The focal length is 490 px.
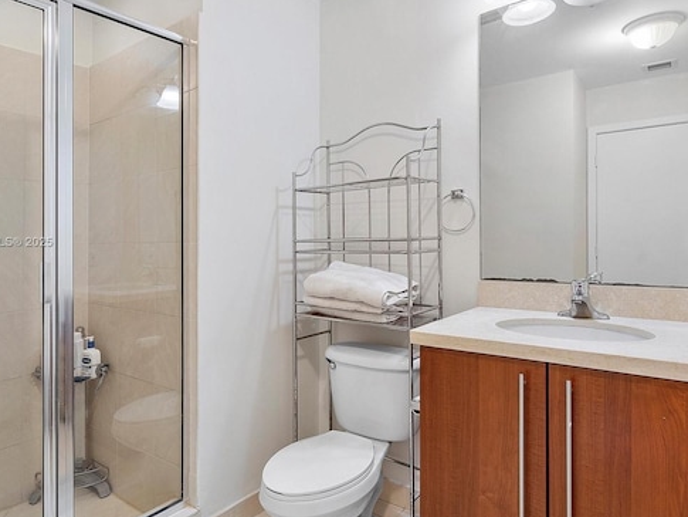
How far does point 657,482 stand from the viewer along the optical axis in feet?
3.64

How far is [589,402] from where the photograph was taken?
1.18 m

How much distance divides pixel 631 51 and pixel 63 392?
216cm

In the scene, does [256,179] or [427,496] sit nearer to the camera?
[427,496]

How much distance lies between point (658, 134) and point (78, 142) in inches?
74.6

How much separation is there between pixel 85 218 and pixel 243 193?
603mm

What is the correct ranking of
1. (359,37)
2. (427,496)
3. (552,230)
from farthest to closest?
(359,37), (552,230), (427,496)

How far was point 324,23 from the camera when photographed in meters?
2.36

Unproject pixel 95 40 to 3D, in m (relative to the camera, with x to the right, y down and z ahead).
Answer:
(-0.86, -0.76, 1.63)

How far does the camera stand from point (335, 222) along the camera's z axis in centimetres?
232

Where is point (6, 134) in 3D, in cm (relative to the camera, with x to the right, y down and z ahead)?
(-107, -39, 149)

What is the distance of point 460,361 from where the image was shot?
136cm

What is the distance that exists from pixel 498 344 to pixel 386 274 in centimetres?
70

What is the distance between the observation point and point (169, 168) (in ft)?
6.07

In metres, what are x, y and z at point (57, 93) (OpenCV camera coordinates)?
(-0.92, -0.53, 1.50)

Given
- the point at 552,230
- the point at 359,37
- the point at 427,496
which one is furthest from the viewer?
the point at 359,37

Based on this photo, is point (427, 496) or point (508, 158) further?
point (508, 158)

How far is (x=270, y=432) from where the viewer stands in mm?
2136

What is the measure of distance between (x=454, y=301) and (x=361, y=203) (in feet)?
2.01

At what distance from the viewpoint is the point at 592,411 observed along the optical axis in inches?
46.3

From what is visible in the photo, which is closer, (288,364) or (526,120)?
(526,120)

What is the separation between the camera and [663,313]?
157 centimetres

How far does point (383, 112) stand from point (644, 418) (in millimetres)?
1520
